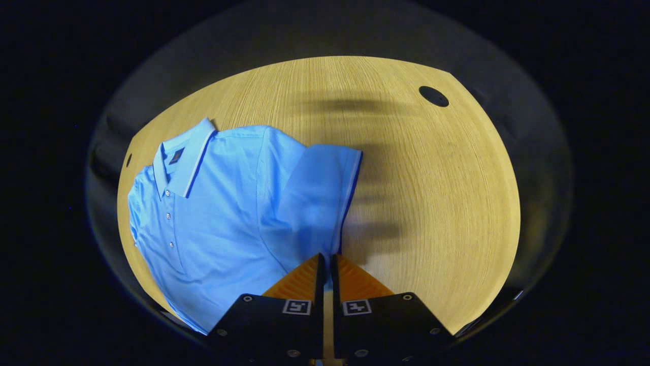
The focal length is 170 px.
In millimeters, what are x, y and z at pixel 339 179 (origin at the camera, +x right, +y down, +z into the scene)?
(12, -8, 142)

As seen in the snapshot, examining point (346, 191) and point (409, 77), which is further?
point (409, 77)

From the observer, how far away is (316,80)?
179 millimetres

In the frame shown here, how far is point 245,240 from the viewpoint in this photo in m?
0.137

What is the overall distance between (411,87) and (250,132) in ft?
0.750

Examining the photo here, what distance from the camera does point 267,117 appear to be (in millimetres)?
168

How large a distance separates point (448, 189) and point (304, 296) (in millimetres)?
166

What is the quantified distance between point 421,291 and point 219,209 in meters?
0.230

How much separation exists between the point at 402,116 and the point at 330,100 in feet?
0.285

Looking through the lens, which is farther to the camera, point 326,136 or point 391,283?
point 326,136

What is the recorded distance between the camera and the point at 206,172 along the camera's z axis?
154mm

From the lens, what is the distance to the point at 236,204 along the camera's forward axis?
145 millimetres

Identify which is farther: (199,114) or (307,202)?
(199,114)

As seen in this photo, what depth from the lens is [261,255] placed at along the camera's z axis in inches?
5.27

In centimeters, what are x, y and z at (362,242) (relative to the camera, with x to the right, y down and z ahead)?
(3.1, 5.4, 13.0)

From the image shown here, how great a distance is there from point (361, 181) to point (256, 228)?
10.9cm

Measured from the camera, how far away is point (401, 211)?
132mm

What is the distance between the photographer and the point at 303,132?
158 millimetres

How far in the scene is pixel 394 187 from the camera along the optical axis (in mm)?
138

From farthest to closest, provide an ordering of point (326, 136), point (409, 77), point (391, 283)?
1. point (409, 77)
2. point (326, 136)
3. point (391, 283)

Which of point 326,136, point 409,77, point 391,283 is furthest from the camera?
point 409,77

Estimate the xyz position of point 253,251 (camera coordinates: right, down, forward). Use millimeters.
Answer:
(-70, 70, 135)

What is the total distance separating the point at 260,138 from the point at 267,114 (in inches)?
1.73
